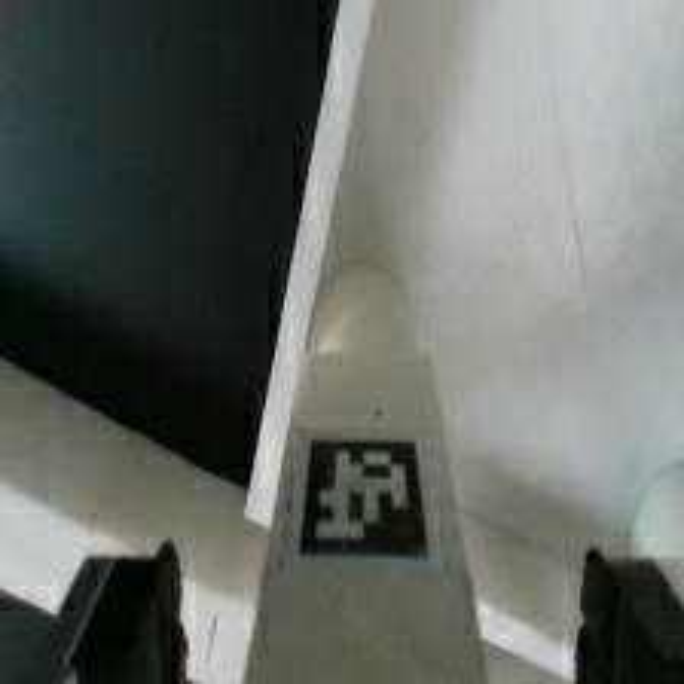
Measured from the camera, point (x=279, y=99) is 5 inches away.
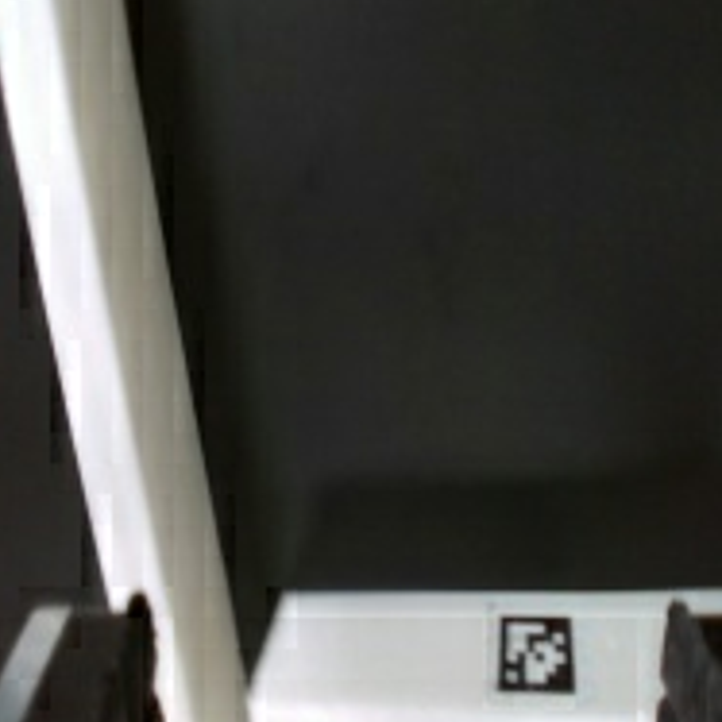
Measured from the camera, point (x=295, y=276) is 7 inches away.
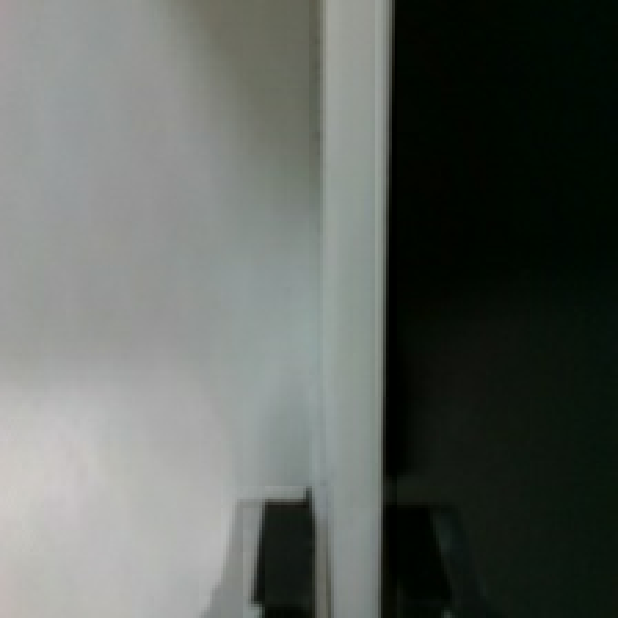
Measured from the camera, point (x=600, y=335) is 4 inches away.
